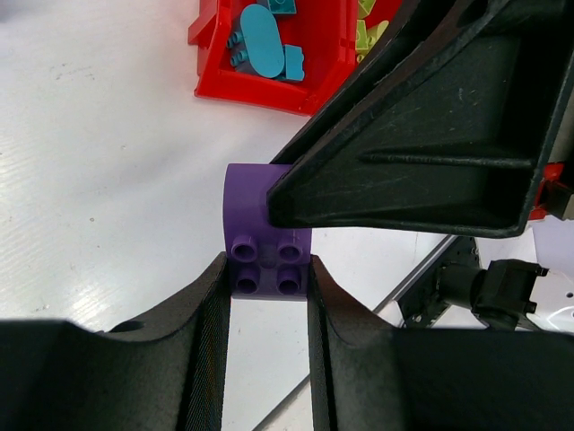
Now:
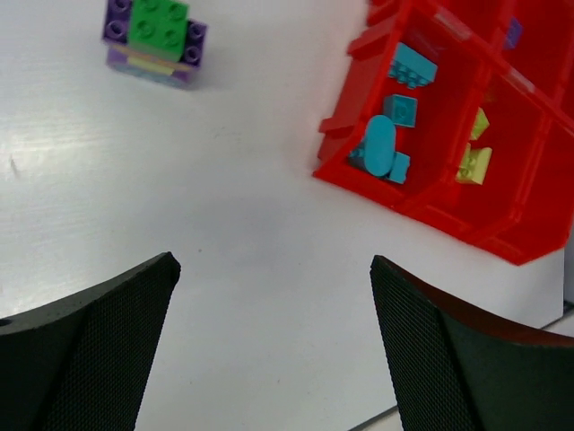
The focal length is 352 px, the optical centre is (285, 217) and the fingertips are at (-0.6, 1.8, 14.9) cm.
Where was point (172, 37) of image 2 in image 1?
out of view
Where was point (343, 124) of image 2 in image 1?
[207, 19]
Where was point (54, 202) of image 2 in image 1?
out of view
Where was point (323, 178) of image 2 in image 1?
[207, 95]
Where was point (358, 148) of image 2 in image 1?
[239, 50]
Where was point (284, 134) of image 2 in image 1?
[147, 56]
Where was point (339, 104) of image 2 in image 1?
[201, 1]
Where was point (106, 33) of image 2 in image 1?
out of view
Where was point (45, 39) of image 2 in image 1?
out of view
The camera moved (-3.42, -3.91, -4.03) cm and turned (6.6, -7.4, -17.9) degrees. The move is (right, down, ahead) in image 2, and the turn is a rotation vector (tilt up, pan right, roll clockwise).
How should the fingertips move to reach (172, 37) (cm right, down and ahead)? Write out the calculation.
Match in image 1: out of view, so can't triangulate
Depth by eye ≈ 21.8 cm
Right of the camera ≈ -7.1 cm
Down from the camera ≈ -11.3 cm
Offset = (right, down, depth) - fingertips = (-7.1, -11.3, 21.8) - (-0.6, 1.8, 14.9) = (-6.5, -13.1, 6.9) cm
If I closed now, would that point be between the fingertips? no
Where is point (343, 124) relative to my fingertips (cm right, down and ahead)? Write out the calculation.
Match in image 1: (207, 19)
Lens distortion: small
Without the rotation = (207, 19) rotated by (-6.6, 7.4, 17.9) degrees = (310, 64)
Disparity in y = 64 - 124 = -60 px
Pixels from centre = 64 - 217 = -153 px
Depth = (focal length * move down - pixels from centre * move ahead) / disparity = (352 * (-3.91) - (-153) * (-4.03)) / (-60) = (-1376.32 - 616.59) / (-60) = -1992.91 / (-60) = 33.2 cm
Right of the camera = (x - centre x) * depth / focal length = (343 - 285) * 33.2 / 352 = 5.5 cm
Down from the camera = (y - centre y) * depth / focal length = (124 - 217) * 33.2 / 352 = -8.8 cm
Offset = (right, down, depth) - fingertips = (5.5, -8.8, 33.2) - (-0.6, 1.8, 14.9) = (6.1, -10.6, 18.3) cm
If I closed now, would that point be between the fingertips? no
